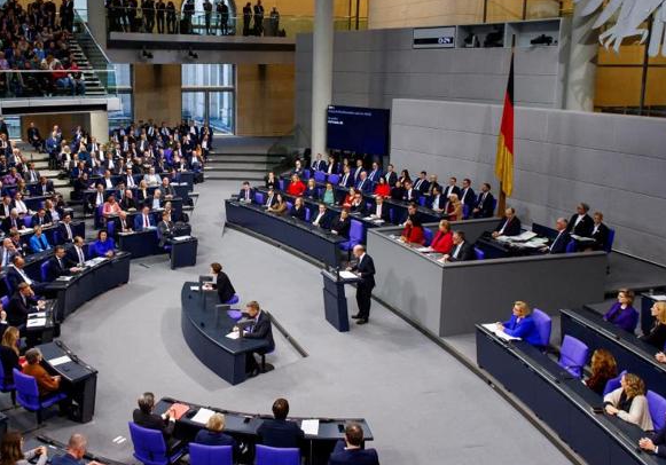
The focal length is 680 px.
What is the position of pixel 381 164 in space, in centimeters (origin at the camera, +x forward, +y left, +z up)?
(2111, -133, 210)

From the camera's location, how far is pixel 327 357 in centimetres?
990

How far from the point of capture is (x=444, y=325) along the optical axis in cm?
1053

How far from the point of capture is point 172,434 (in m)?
6.80

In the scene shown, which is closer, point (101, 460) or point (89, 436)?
point (101, 460)

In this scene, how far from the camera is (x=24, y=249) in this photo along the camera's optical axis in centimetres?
1231

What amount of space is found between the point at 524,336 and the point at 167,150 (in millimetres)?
16002

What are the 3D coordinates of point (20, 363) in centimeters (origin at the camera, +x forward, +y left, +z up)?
(759, 365, -154)

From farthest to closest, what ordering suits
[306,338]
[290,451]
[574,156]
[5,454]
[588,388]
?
[574,156] → [306,338] → [588,388] → [290,451] → [5,454]

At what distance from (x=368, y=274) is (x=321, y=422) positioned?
415 centimetres

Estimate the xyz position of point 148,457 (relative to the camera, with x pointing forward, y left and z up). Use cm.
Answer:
(667, 183, -220)

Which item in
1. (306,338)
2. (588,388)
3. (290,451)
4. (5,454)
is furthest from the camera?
(306,338)

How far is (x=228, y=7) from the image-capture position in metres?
28.0

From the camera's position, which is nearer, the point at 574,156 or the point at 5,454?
the point at 5,454

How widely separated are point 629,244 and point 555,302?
3.54 metres

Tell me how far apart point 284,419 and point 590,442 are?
3.02 metres

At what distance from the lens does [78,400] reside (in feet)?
25.0

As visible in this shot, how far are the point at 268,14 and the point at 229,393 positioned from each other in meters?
23.9

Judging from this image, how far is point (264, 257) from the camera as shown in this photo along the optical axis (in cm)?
1477

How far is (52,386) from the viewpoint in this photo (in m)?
7.43

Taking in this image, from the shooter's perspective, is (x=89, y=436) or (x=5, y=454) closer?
(x=5, y=454)

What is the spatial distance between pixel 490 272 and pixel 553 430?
3.00 m

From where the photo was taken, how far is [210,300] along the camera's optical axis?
34.2ft
